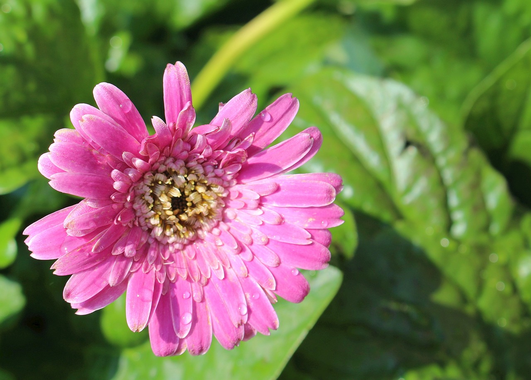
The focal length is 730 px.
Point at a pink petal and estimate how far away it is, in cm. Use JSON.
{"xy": [311, 216], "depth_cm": 17.6}
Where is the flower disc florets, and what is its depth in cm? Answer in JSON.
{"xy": [179, 199], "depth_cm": 20.0}
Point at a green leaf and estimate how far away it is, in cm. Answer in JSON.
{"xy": [406, 168], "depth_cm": 24.2}
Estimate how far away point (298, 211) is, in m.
0.18
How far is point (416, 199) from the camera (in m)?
0.24
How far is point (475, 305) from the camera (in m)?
0.23
